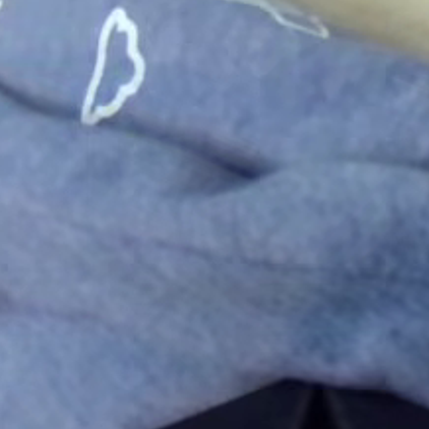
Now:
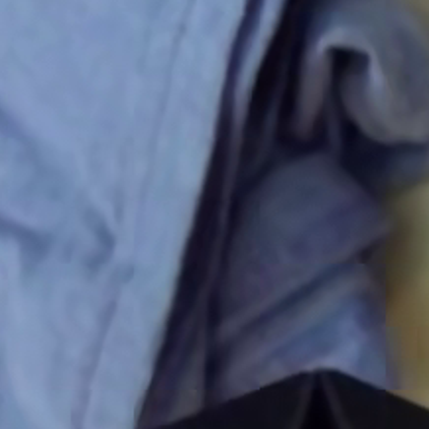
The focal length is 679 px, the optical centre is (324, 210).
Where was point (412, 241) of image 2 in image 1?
out of view
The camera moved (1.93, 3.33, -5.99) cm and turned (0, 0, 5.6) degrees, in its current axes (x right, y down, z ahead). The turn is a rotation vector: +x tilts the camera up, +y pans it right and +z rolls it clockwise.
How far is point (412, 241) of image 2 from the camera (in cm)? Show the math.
Match in image 1: out of view, so can't triangulate
Estimated depth: about 15.3 cm
